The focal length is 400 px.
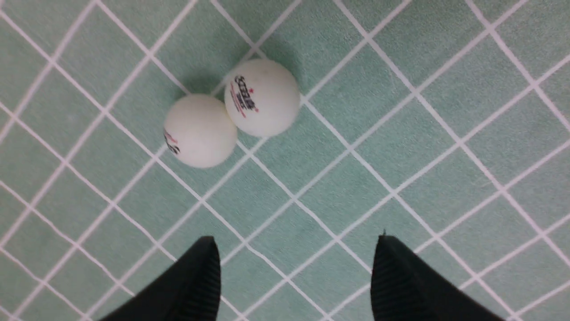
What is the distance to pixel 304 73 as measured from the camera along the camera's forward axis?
22.9 centimetres

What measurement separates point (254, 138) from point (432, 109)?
0.343ft

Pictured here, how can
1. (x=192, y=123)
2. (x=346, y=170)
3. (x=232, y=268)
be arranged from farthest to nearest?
1. (x=232, y=268)
2. (x=346, y=170)
3. (x=192, y=123)

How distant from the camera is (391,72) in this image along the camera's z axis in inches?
8.79

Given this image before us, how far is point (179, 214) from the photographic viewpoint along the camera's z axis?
0.891 ft

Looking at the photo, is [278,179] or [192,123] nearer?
[192,123]

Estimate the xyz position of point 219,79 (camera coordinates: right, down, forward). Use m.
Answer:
(-0.039, -0.050, 0.235)

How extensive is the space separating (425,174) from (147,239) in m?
0.191

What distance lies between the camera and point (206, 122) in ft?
0.689

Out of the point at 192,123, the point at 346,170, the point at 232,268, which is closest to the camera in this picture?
the point at 192,123

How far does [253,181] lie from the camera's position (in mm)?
257

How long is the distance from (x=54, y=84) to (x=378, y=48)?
0.195 m

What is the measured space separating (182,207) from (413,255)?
0.196 meters

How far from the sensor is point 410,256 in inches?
3.97

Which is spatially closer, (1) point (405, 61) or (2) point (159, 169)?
(1) point (405, 61)

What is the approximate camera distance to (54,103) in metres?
0.252

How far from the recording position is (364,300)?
27.9 cm

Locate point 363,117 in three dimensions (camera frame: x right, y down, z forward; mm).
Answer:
(45, -28, 234)

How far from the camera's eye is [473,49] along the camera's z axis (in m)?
0.214

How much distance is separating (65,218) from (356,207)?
201mm

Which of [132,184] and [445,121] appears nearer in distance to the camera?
[445,121]

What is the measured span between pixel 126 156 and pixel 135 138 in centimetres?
1.4

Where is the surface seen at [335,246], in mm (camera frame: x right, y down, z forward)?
(33, 54, 267)
